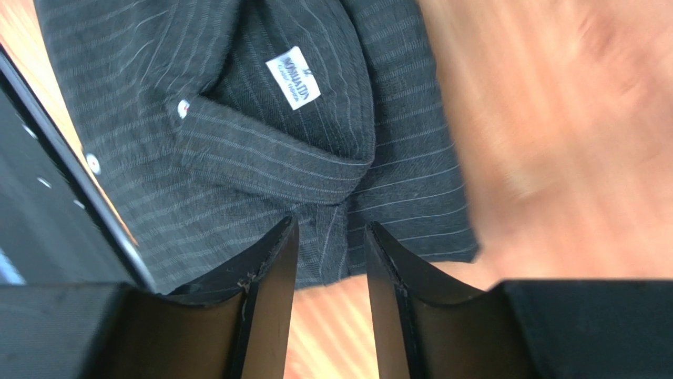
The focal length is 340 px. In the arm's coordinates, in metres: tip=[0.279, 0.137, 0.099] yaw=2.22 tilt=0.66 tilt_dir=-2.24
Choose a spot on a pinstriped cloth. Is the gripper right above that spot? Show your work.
Pinstriped cloth: at (221, 163)
Where the gripper would land: (351, 193)
Error right in the picture ≈ -0.080 m
Error up in the picture ≈ 0.018 m
Picture right, in the arm's axes = (cos(yaw), sin(yaw)) = (cos(2.22), sin(2.22)) = (-0.605, 0.797)
Picture up, in the arm's axes = (-sin(yaw), cos(yaw)) = (-0.797, -0.605)
Move = error right * picture right + error up * picture up = -0.080 * (-0.605, 0.797) + 0.018 * (-0.797, -0.605) = (0.034, -0.075) m
Target = tip + move = (0.279, 0.137) + (0.034, -0.075) = (0.313, 0.062) m
Length of the move = sqrt(0.034^2 + (-0.075)^2) = 0.082 m
Lined up (within 0.02 m)? 0.082 >= 0.02, so no
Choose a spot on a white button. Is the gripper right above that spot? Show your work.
White button: at (92, 161)
Where the gripper would land: (351, 193)
Error right in the picture ≈ -0.173 m
Error up in the picture ≈ 0.018 m
Picture right, in the arm's axes = (cos(yaw), sin(yaw)) = (cos(2.22), sin(2.22)) = (-0.605, 0.797)
Picture up, in the arm's axes = (-sin(yaw), cos(yaw)) = (-0.797, -0.605)
Move = error right * picture right + error up * picture up = -0.173 * (-0.605, 0.797) + 0.018 * (-0.797, -0.605) = (0.090, -0.149) m
Target = tip + move = (0.279, 0.137) + (0.090, -0.149) = (0.369, -0.012) m
Length of the move = sqrt(0.090^2 + (-0.149)^2) = 0.174 m
Lined up (within 0.02 m)? 0.174 >= 0.02, so no
